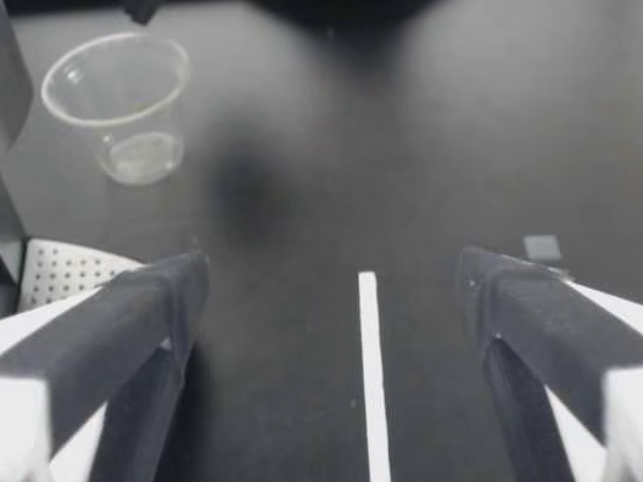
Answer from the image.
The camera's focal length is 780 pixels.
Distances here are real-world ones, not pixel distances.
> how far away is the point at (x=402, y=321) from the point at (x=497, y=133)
roughly 16.0 cm
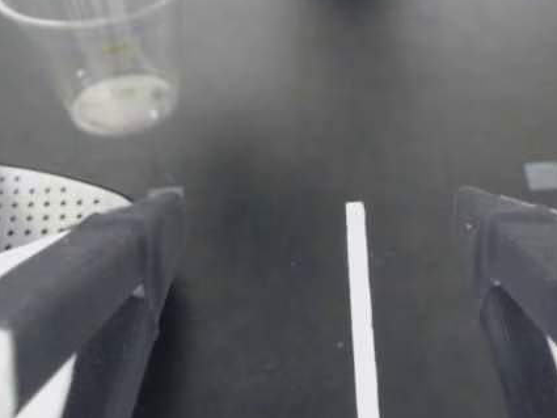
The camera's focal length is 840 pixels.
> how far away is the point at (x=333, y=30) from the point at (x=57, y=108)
roughly 17.6 cm
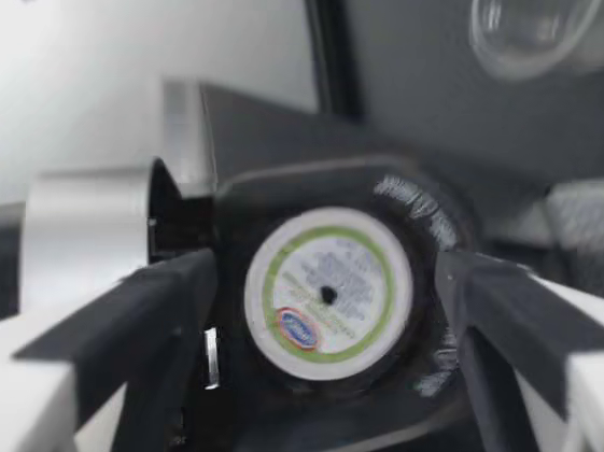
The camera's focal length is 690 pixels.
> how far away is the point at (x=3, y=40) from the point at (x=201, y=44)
roughly 20.6 cm
